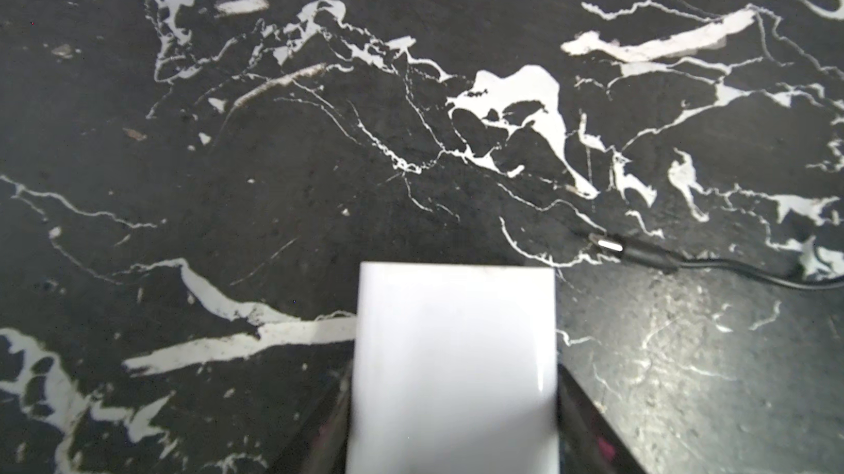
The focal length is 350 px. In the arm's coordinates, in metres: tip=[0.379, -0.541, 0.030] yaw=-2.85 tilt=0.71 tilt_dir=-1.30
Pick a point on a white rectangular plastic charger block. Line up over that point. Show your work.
White rectangular plastic charger block: at (454, 439)
Where the gripper would land: (457, 383)
Error right in the picture ≈ -0.001 m
Error up in the picture ≈ -0.003 m
Picture right, in the arm's axes = (cos(yaw), sin(yaw)) = (cos(-2.85), sin(-2.85)) = (-0.958, -0.287)
Picture up, in the arm's axes = (-sin(yaw), cos(yaw)) = (0.287, -0.958)
Move = error right × picture right + error up × picture up = -0.001 × (-0.958, -0.287) + (-0.003) × (0.287, -0.958) = (0.000, 0.003) m
New position = tip + move = (0.379, -0.541) + (0.000, 0.003) = (0.379, -0.538) m
Distance to move = √(0.000² + 0.003²) = 0.003 m
Lined up before the move (within 0.02 m)? 0.003 < 0.02, so yes
